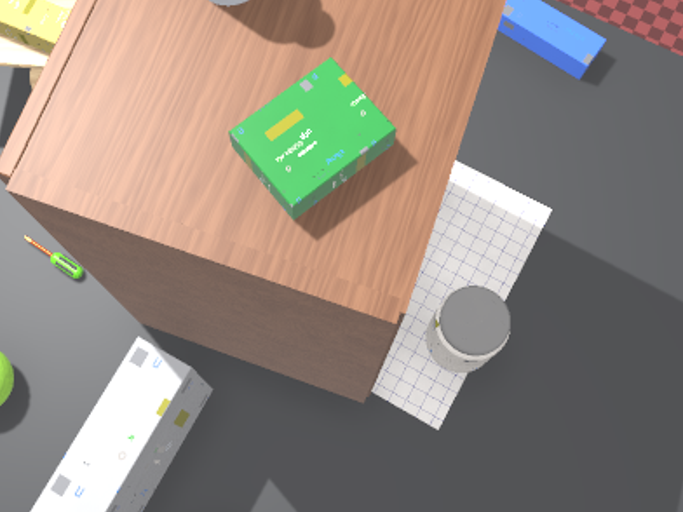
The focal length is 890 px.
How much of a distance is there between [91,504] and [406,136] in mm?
457

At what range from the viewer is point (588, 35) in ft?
3.598

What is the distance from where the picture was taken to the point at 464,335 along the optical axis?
2.993ft

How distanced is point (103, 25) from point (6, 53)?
38.8 cm

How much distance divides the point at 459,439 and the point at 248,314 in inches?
15.12

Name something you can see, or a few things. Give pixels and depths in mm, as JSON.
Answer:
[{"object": "box", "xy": [0, 7], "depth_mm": 917}]

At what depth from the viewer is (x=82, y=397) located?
39.62 inches

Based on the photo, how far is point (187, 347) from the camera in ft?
3.360

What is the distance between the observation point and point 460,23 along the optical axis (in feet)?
2.036

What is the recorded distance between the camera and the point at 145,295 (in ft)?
2.660

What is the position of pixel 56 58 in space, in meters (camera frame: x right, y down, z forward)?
(-0.199, -0.138, 0.608)

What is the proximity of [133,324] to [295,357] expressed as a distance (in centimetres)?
26.1

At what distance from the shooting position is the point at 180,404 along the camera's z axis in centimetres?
88.1

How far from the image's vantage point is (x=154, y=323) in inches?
38.72

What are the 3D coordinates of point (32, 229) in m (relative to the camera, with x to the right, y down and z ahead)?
(-0.373, -0.032, 1.057)
